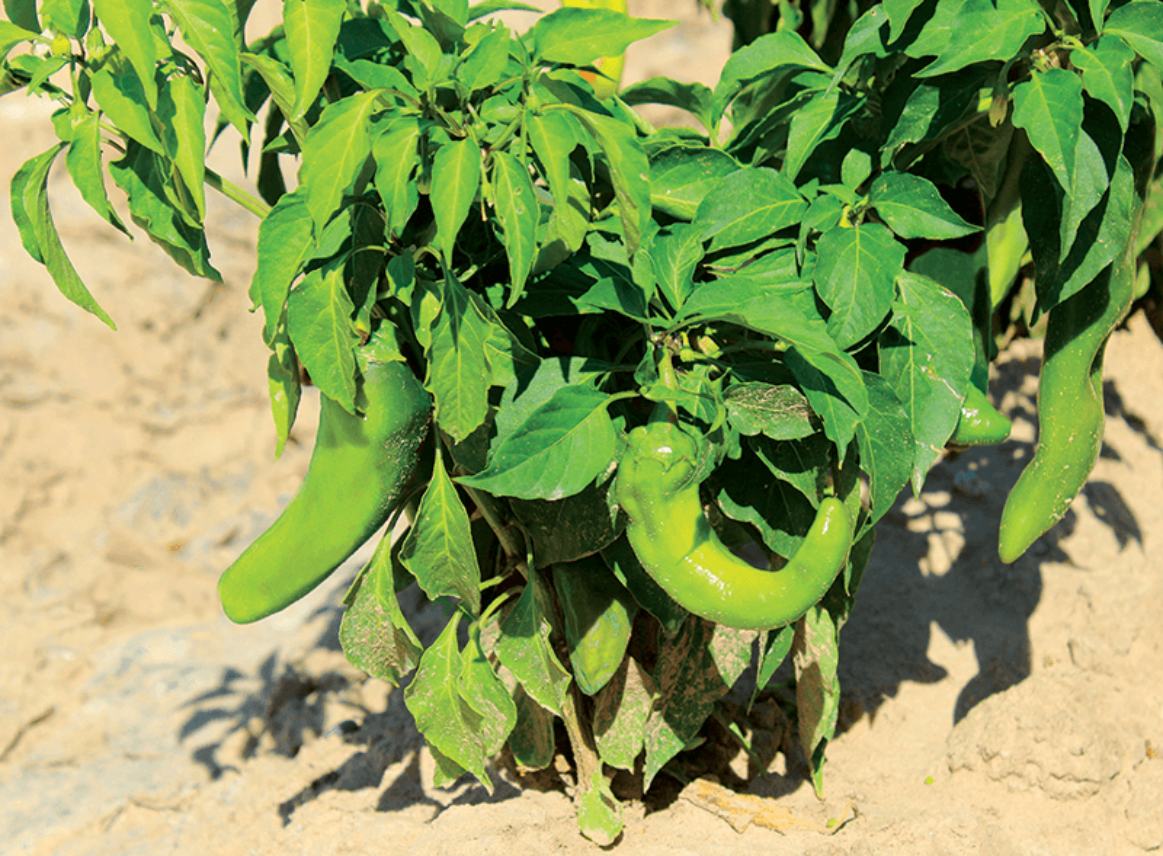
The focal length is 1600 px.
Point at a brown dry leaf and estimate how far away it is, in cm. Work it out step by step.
Pixel: (753, 810)
Edges: (681, 794), (839, 827)
Apparent size = √((839 - 681)² + (827 - 794)²) = 161 px
Physical size ≈ 8.8 cm
Depth = focal length × physical size / apparent size = 1600 × 8.8 / 161 = 87.5 cm
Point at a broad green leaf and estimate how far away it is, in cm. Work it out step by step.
Pixel: (926, 362)
Edges: (920, 487), (926, 278)
Apparent size = √((926 - 920)² + (487 - 278)²) = 209 px
Physical size ≈ 9.3 cm
Depth = focal length × physical size / apparent size = 1600 × 9.3 / 209 = 71.2 cm
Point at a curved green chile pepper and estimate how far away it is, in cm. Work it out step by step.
Pixel: (1067, 407)
Edges: (1015, 558), (1120, 256)
Apparent size = √((1120 - 1015)² + (558 - 256)²) = 320 px
Physical size ≈ 15.4 cm
Depth = focal length × physical size / apparent size = 1600 × 15.4 / 320 = 77.0 cm
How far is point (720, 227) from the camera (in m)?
0.70
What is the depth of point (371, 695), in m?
1.09
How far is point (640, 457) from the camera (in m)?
0.67
